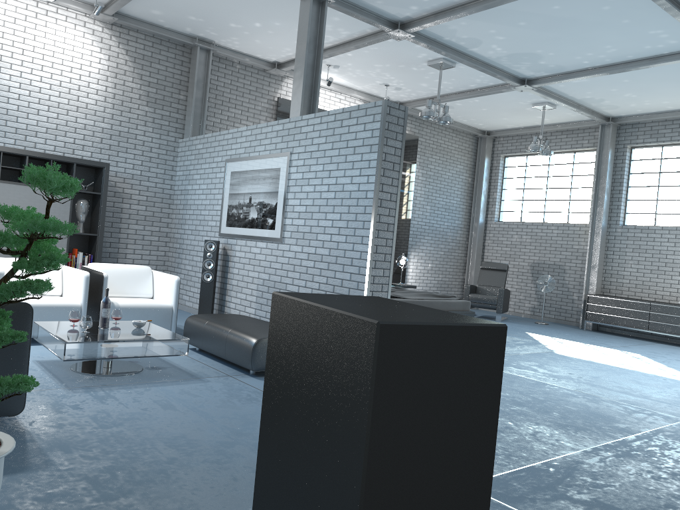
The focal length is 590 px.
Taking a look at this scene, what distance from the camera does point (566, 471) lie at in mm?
3221

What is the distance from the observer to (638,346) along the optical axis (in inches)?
360

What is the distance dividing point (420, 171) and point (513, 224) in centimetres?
242

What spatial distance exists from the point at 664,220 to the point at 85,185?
9.61 m

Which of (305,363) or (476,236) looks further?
(476,236)

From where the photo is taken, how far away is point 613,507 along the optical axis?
279cm

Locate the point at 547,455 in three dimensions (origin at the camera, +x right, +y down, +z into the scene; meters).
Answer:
(1.22, 1.18, 3.46)

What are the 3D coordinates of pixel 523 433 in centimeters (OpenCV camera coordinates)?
(120, 117, 386)

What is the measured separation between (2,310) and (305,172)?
4.13m

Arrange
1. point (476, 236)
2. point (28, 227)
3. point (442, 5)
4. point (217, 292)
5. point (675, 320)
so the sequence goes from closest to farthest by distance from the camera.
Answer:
1. point (28, 227)
2. point (442, 5)
3. point (217, 292)
4. point (675, 320)
5. point (476, 236)

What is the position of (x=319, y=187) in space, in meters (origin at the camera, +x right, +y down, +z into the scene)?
(-0.22, -0.70, 6.12)

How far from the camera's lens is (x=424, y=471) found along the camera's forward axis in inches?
21.8

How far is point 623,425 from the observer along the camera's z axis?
169 inches

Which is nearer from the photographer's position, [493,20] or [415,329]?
[415,329]

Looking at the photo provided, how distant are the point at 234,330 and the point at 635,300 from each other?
792 cm

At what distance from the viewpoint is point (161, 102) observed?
28.5 ft

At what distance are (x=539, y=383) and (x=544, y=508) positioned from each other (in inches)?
119

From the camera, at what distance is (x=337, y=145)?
5.92 metres

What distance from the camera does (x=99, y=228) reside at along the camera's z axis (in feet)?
25.2

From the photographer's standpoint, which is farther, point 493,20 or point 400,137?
point 493,20

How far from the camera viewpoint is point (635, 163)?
11.0 metres

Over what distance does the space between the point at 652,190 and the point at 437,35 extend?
222 inches

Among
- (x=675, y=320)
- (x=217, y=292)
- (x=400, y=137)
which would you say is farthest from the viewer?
(x=675, y=320)
